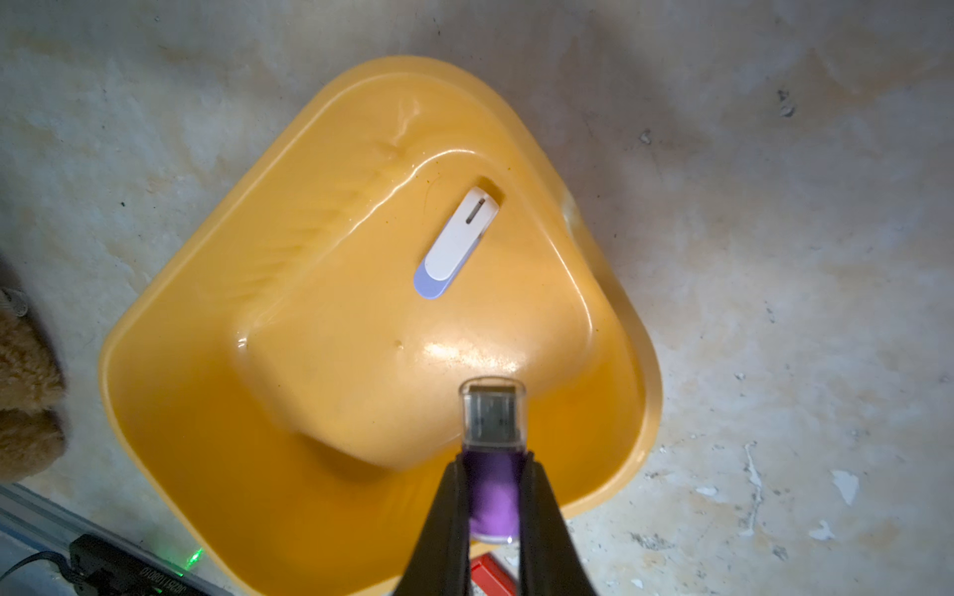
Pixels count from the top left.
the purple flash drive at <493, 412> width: 0.5 inches
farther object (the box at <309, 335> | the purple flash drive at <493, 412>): The box
